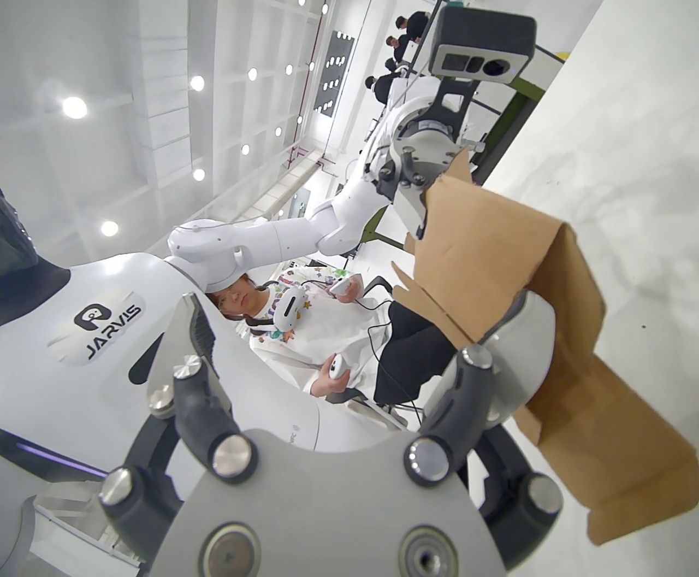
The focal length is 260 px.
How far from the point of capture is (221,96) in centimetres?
451.7

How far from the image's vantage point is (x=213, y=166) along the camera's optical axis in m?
4.962

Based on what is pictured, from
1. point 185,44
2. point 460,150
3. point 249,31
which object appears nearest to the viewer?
point 460,150

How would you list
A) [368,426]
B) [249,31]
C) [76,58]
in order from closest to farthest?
[368,426] → [76,58] → [249,31]

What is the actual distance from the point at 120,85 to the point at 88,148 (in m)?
0.993

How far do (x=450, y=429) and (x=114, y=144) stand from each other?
530.4 cm

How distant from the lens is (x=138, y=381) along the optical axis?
0.279 metres

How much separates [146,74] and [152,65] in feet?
0.550

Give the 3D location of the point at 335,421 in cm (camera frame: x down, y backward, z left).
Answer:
(25.4, -44.2, 1.1)

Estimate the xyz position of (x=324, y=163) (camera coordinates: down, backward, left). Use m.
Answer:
(-2.816, -6.523, 0.447)

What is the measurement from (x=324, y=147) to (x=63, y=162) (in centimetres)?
515.2

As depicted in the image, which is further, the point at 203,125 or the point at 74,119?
the point at 203,125

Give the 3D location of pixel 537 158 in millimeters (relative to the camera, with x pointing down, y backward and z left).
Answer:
(-181, -380, -304)

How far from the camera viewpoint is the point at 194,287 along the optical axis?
39.9 cm

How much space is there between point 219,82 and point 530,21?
18.918 feet

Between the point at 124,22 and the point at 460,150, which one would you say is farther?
the point at 124,22

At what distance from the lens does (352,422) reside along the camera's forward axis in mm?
461

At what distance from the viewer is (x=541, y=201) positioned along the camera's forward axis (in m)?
0.342

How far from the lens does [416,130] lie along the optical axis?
0.846 feet

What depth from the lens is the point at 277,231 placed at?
0.548 meters

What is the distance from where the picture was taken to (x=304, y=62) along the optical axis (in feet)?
19.466

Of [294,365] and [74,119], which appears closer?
[294,365]

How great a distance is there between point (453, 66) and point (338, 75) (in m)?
7.385
